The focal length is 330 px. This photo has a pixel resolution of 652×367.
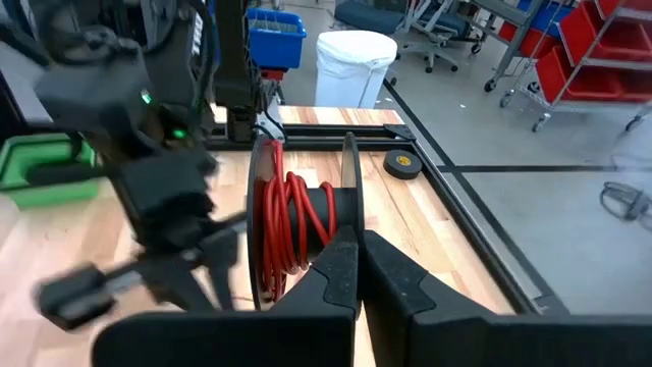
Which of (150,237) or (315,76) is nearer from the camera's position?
(150,237)

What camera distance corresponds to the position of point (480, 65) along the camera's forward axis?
12.461 ft

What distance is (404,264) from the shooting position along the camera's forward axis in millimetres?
78

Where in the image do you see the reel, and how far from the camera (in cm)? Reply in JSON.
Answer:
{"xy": [309, 224], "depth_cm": 12.0}

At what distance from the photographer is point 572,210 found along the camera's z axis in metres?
2.001

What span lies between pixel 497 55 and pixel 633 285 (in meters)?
3.247

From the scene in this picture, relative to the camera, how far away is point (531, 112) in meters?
3.003

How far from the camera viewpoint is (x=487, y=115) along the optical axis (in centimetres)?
283.3

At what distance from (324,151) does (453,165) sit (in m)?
1.691

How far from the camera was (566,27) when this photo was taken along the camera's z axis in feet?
8.422

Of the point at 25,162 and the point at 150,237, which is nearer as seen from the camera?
the point at 150,237

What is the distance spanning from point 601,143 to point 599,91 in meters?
0.446

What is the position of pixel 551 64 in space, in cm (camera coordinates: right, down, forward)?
(183.4, -98.4, 266.8)

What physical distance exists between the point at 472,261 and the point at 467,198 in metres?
1.512

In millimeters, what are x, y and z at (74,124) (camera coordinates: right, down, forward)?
(-162, -39, 209)

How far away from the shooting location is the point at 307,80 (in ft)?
8.836

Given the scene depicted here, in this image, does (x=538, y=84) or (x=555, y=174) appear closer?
(x=555, y=174)

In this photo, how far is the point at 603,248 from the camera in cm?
178.7
